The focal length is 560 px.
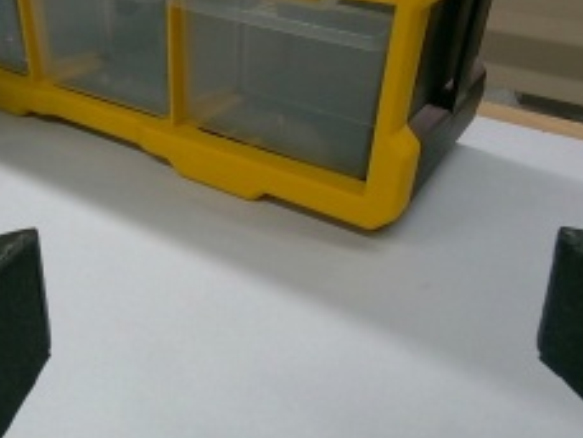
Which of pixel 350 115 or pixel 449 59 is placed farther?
pixel 449 59

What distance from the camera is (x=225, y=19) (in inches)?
10.63

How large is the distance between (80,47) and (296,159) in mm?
159

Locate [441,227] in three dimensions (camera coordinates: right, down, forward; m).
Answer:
(0.075, 0.004, 0.288)

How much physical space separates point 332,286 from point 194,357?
0.230 ft

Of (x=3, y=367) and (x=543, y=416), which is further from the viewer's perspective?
(x=543, y=416)

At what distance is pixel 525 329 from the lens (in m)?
0.23

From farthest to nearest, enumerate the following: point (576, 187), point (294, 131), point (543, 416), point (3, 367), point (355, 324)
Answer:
point (576, 187)
point (294, 131)
point (355, 324)
point (543, 416)
point (3, 367)

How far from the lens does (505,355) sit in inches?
8.47

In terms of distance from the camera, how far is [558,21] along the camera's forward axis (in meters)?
1.28

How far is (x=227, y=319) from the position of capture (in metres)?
0.22

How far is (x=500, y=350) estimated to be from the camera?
21.8cm

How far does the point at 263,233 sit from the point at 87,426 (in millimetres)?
127

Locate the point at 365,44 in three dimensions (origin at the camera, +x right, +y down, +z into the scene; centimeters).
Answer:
(3.0, -7.1, 22.8)

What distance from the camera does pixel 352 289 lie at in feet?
0.79

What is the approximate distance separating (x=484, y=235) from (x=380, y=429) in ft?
0.45

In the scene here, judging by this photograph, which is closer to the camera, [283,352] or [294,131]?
[283,352]

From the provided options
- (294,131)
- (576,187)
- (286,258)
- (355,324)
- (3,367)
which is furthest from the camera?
(576,187)

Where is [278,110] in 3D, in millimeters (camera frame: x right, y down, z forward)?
(-7, -55, 280)

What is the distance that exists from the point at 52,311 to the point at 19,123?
196 mm

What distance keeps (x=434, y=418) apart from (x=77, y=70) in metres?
0.29

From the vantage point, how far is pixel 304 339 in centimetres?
21.3

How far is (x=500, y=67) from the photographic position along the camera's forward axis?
54.62 inches
